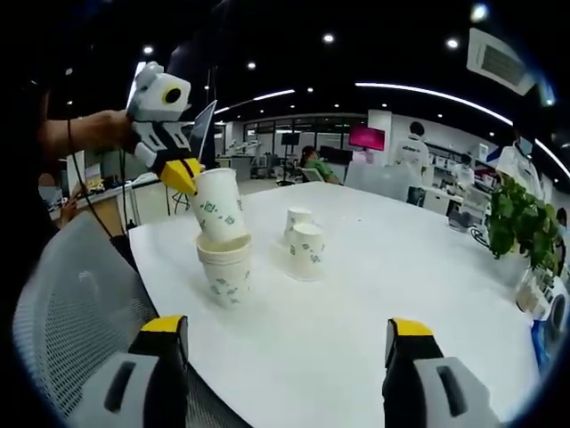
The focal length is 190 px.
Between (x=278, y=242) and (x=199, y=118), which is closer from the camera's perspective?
(x=278, y=242)

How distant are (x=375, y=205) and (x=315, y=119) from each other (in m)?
5.134

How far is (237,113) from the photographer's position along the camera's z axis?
15.788ft

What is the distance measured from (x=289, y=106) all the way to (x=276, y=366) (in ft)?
19.669

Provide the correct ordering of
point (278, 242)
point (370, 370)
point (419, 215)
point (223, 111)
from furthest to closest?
point (223, 111), point (419, 215), point (278, 242), point (370, 370)

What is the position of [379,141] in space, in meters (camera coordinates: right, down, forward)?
(1.569, -1.462, 2.586)

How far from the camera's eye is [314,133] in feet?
16.353

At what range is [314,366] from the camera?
168 millimetres

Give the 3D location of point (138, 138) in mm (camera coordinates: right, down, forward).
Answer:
(-174, -108, 152)

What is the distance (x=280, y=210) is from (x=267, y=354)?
523 millimetres

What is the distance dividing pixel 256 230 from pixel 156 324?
0.421 metres

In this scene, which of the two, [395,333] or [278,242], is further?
[278,242]

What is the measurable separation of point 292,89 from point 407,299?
4.746 meters

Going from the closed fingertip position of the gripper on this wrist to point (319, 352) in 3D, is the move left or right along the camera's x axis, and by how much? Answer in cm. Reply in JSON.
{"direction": "right", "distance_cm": 2.9}

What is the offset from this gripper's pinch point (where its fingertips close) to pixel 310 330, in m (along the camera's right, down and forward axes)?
(0.021, 0.075, 0.090)

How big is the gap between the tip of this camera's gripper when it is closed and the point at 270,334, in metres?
0.115

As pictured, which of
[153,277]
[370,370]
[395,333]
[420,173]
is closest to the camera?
[395,333]

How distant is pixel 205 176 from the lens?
0.617 ft

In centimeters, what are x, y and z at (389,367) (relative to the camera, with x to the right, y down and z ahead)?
(5.0, 6.6, 6.1)

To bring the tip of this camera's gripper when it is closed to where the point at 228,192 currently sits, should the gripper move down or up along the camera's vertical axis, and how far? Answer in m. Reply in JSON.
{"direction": "up", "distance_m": 0.097}

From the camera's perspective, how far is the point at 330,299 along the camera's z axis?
27.3cm

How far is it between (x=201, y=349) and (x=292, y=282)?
18.5 centimetres

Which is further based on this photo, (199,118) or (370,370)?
(199,118)

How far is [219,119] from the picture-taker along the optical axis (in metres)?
4.888

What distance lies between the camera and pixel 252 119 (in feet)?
16.507

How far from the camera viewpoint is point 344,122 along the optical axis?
15.304 ft

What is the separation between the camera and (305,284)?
0.305m
